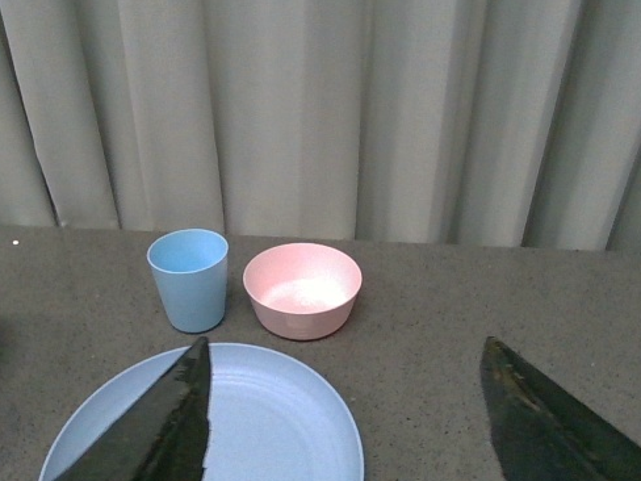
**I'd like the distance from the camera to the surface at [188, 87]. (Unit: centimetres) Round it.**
approximately 58 cm

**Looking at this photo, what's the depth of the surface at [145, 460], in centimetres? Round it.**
approximately 7 cm

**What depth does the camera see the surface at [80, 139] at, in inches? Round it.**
approximately 24 in

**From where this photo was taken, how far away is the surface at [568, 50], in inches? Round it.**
approximately 22 in

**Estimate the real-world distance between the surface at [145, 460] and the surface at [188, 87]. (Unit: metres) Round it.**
approximately 0.56 m

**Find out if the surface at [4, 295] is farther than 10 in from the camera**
yes

